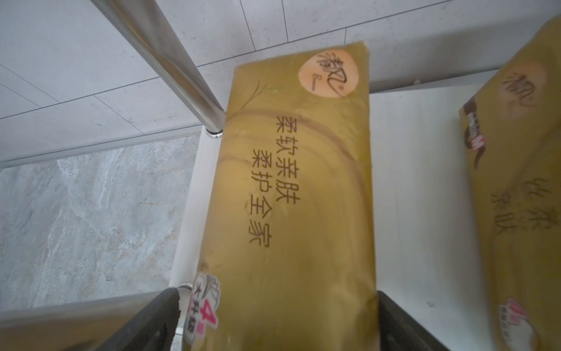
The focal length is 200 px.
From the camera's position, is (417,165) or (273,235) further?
(417,165)

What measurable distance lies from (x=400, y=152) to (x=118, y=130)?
17.04 inches

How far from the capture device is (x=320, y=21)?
201 mm

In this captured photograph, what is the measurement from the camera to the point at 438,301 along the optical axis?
0.124 metres

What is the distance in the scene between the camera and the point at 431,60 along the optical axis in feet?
0.776

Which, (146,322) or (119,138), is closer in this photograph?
(146,322)

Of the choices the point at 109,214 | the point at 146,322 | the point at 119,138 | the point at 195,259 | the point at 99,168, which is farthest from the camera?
the point at 119,138

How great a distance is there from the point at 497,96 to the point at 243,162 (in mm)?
153

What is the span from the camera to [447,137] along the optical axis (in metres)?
0.151

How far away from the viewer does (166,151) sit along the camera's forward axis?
31.3cm

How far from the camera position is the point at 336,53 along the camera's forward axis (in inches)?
4.02

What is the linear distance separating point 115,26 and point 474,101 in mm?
231

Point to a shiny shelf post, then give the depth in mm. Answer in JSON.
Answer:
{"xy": [169, 60], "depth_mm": 142}

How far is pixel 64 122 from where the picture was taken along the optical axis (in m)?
0.335

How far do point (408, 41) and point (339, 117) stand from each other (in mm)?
213

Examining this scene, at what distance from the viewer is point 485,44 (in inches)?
8.66

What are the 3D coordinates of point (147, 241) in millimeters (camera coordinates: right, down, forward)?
(-173, 72, 273)

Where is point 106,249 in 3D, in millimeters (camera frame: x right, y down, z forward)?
(-241, 88, 287)
